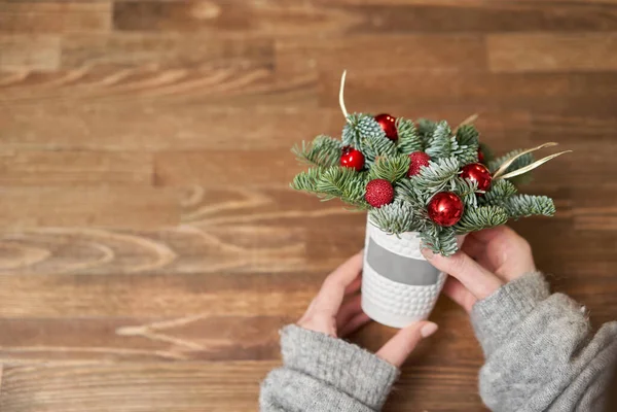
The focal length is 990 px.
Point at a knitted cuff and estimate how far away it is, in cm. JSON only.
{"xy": [338, 365], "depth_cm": 98.0}
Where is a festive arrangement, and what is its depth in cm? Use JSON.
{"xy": [421, 177], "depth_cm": 87.5}
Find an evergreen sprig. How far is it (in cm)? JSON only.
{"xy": [334, 184], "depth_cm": 88.1}
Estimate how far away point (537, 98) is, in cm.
125.9
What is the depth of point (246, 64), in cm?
127.1
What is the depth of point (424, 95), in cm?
125.5
